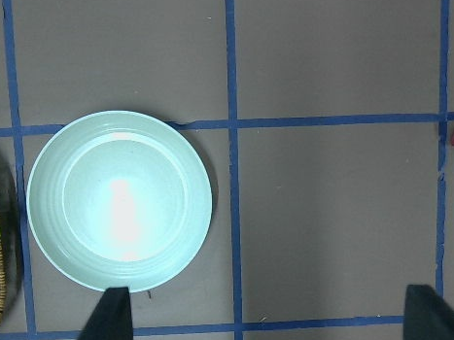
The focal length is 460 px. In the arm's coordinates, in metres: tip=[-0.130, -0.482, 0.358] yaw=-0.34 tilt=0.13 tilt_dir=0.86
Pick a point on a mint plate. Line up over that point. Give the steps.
Mint plate: pixel (118, 201)
Going straight down, the gripper lands at: (237, 194)
Error right in the image ≈ -0.133 m
Error up in the image ≈ -0.005 m
Image right, in the arm's axes = (cos(yaw), sin(yaw)) = (cos(-0.34), sin(-0.34)) = (0.943, -0.333)
Image up, in the arm's axes = (-sin(yaw), cos(yaw)) = (0.333, 0.943)
Move = error right · image right + error up · image up = -0.133 · (0.943, -0.333) + (-0.005) · (0.333, 0.943) = (-0.127, 0.040) m
New position = tip + move = (-0.130, -0.482) + (-0.127, 0.040) = (-0.257, -0.442) m
Distance to move = √((-0.127)² + 0.040²) = 0.133 m
Lined up to begin with (within 0.02 m)? 0.133 ≥ 0.02, so no
